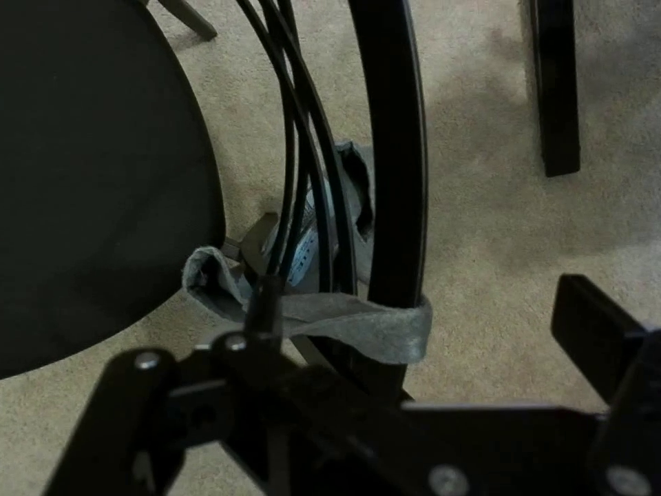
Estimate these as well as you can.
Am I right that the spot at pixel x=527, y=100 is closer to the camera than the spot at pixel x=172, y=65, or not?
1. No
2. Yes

1. No

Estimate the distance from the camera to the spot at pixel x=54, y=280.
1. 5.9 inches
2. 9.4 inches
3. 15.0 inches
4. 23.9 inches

4. 23.9 inches

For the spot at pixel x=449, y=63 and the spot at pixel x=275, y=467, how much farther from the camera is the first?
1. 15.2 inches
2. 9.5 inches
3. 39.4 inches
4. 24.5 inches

3. 39.4 inches

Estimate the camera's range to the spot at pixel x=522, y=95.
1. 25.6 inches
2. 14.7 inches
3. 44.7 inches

3. 44.7 inches

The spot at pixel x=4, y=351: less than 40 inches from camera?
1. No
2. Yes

2. Yes

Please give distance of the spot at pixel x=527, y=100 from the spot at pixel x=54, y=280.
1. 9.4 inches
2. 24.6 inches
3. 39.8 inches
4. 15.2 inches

3. 39.8 inches

